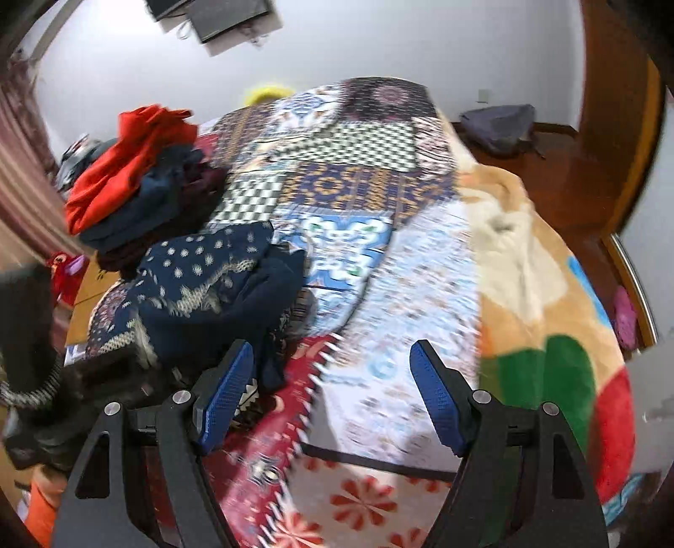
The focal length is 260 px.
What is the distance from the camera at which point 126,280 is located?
430mm

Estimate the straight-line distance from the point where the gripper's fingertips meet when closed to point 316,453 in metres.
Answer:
0.07

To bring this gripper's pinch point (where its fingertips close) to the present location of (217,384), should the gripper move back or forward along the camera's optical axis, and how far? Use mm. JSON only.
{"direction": "back", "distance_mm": 50}

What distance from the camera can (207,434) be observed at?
0.200 feet

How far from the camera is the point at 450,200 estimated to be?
0.27 meters

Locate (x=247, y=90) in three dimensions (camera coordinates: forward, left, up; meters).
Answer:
(1.106, 0.444, 1.031)

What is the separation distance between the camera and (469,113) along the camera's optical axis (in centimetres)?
105.8

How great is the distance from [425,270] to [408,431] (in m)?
0.14

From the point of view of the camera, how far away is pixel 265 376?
18.4 centimetres

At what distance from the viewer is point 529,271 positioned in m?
0.20

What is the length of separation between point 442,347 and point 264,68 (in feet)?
4.88

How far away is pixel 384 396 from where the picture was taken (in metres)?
0.14

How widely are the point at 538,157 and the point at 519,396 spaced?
5.227ft

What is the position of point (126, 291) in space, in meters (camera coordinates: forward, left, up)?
(0.409, 0.408, -0.025)

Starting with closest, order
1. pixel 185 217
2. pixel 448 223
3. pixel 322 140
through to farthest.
pixel 448 223
pixel 185 217
pixel 322 140

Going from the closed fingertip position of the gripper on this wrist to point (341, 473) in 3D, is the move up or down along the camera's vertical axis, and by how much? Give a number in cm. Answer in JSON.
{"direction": "down", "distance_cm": 7.8}

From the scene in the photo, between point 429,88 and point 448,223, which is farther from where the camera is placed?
point 429,88

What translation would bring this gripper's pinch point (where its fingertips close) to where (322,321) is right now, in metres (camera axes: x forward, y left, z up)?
(0.121, 0.007, -0.005)

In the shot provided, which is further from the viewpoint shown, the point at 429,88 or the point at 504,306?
the point at 429,88

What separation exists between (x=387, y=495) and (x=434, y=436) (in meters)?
0.04

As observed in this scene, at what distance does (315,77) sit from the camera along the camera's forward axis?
107.1 cm

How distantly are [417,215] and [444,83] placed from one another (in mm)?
1361

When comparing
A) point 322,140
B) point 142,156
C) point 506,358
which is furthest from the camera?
point 322,140

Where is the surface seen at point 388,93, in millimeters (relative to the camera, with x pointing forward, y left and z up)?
(548, -157, 488)

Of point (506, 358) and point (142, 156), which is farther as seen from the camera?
point (142, 156)

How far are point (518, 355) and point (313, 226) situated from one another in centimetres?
30.2

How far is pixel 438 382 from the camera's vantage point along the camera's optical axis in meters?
0.08
